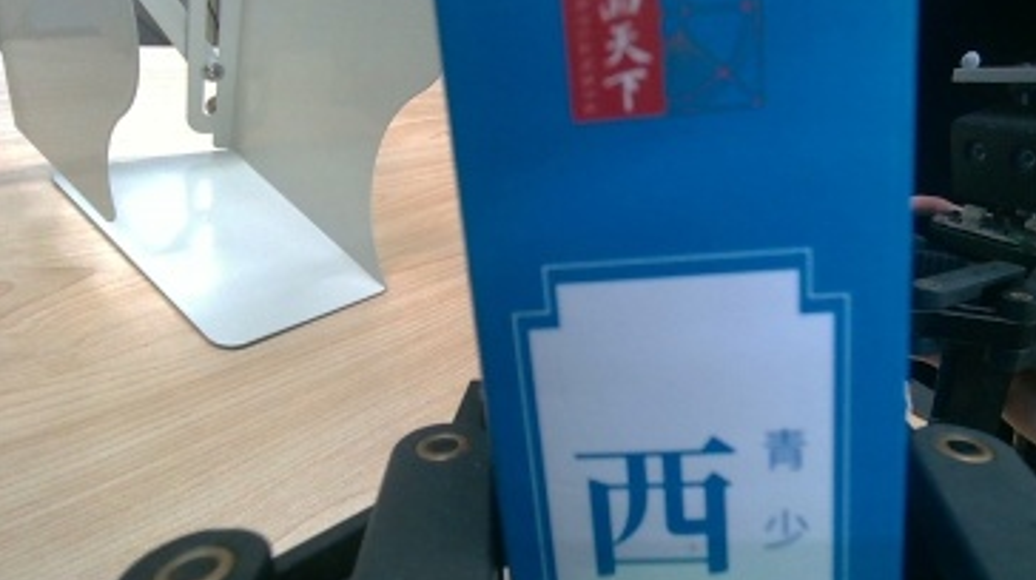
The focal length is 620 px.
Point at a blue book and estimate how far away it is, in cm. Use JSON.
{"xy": [678, 103], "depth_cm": 5.0}
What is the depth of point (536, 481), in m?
0.063
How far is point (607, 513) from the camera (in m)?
0.063
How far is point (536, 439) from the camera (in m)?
0.061
